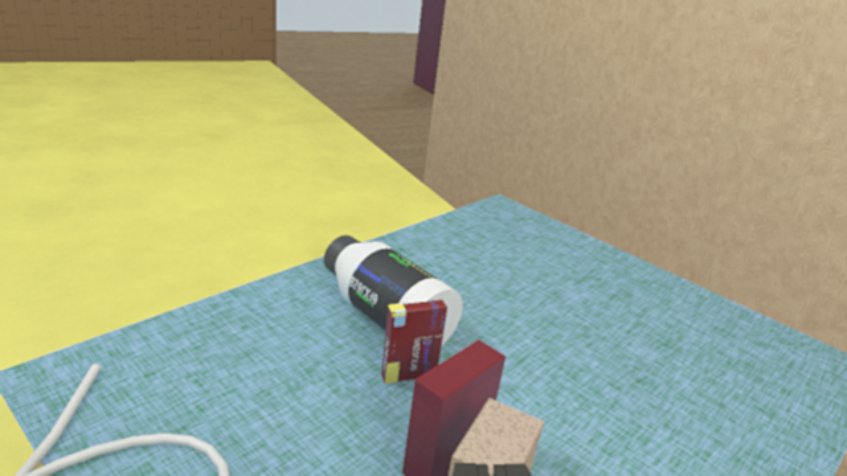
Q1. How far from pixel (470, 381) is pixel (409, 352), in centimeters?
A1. 8.1 centimetres

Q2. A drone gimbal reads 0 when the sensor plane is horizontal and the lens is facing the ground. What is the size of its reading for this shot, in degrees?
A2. 62°

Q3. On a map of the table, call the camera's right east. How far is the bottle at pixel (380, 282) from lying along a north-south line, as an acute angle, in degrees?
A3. 46°

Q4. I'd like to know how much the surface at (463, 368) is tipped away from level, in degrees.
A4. 0°

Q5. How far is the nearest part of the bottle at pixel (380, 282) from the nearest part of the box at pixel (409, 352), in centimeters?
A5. 0.6 centimetres

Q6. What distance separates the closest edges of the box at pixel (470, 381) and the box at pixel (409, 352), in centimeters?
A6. 4.3 centimetres

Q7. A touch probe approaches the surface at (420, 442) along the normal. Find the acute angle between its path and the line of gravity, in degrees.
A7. 90°

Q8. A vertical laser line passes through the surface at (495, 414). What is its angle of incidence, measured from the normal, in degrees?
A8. 0°

